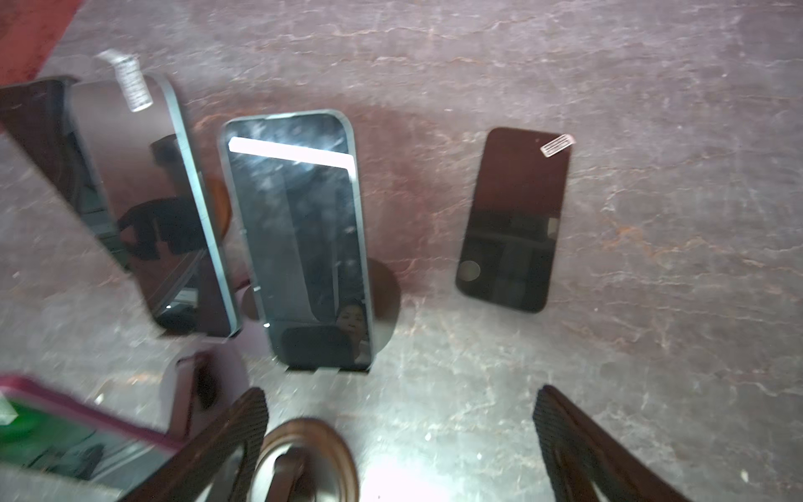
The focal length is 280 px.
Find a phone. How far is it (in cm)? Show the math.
Pixel: (514, 216)
Endpoints: (498, 304), (528, 130)
Apparent size = √((528 − 498)² + (304 − 130)²) = 177 px
Real size ≈ 14.7 cm
Depth = focal length × real size / apparent size = 280 × 14.7 / 177 = 23.3 cm
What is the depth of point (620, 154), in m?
0.244
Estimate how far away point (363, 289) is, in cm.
16.3
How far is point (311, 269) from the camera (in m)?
0.163
